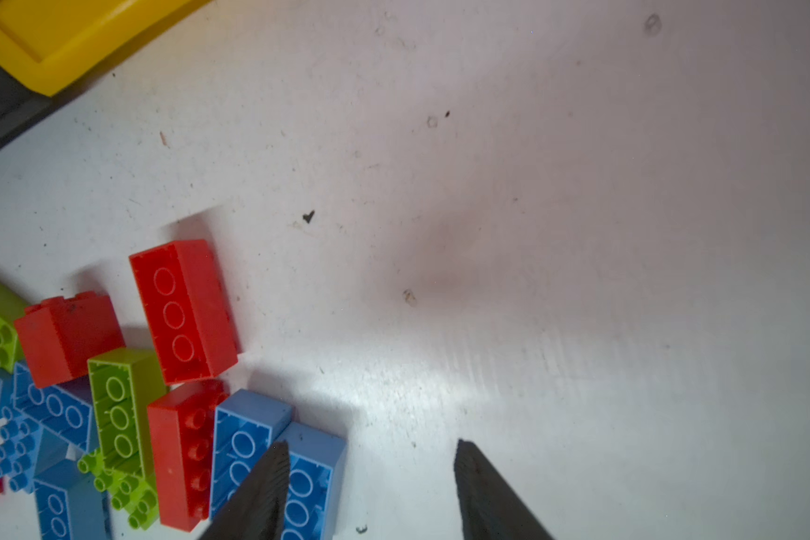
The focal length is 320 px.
With fingertips that can travel 43 cm in a straight line, would the gripper manage to reach the blue lego at <68, 498>?
A: No
B: Yes
-> B: Yes
Up or down: where is the red lego at <181, 289> in the image relative to the blue lego at <68, 498>?
A: down
B: up
-> B: up
Are the gripper's fingertips right or left of the red lego at <181, 289> from this viewpoint?
A: right
B: left
-> A: right
